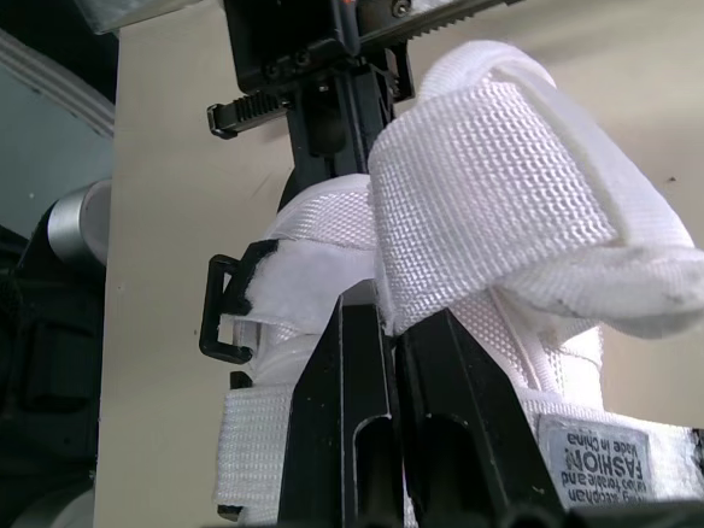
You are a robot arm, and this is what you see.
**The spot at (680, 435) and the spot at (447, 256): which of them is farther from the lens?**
Seen from the camera, of the spot at (680, 435) and the spot at (447, 256) the further one is the spot at (680, 435).

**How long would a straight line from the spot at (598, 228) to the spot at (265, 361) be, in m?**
Measured in 3D, the distance from the spot at (598, 228) to the spot at (265, 361) is 0.075 m.

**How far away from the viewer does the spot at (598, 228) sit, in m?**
The depth of the spot at (598, 228) is 0.067 m.

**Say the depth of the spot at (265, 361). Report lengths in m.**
The camera depth at the spot at (265, 361) is 0.110 m.

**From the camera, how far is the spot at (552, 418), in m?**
Along the camera's viewing axis, the spot at (552, 418) is 0.094 m out.

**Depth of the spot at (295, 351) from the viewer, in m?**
Relative to the camera, the spot at (295, 351) sits at a depth of 0.104 m.

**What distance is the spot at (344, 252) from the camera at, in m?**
The distance between the lens and the spot at (344, 252) is 0.109 m.

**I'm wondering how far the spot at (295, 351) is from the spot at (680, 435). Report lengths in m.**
From the spot at (680, 435) to the spot at (295, 351) it is 0.094 m.

